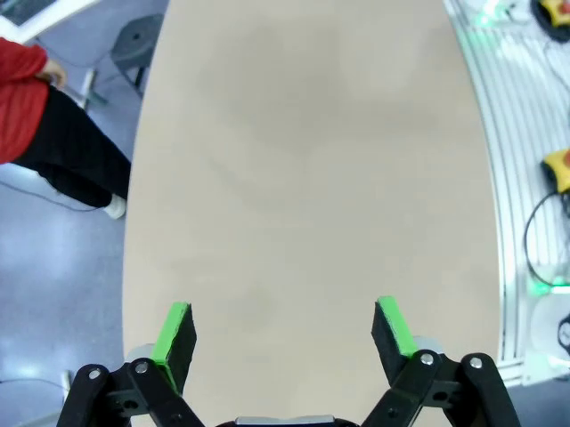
Who's farther from the camera here, the surface at <126, 115> or the yellow button box at <560, 165>?
surface at <126, 115>
Can you tell how far the tan table at <312, 133> is from the camera? Report lengths in meters. Leave out the unit.
0.482
Which is nearer to us in this shot, the surface at <462, 265> or the surface at <93, 261>?
surface at <462, 265>
Quick sanity check: the surface at <274, 60> more than 0.7 meters out from the camera?
Nope.
Tell me the distance from the viewpoint to the surface at <44, 14>. Report lengths in meters. Leave out the unit.
0.774
Estimate the camera's range to the surface at <55, 300>. Report lengths in meters. Leave out the unit.
1.555
